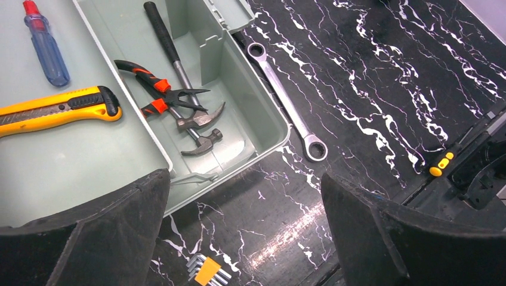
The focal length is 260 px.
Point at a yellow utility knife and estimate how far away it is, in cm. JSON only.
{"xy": [88, 103], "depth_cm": 24.8}
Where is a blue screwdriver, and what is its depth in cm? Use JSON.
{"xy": [36, 21], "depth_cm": 26.7}
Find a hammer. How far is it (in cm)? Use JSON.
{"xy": [201, 119], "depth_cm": 38.2}
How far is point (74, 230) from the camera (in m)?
0.069
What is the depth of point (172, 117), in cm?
39.6
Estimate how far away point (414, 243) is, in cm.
6.6
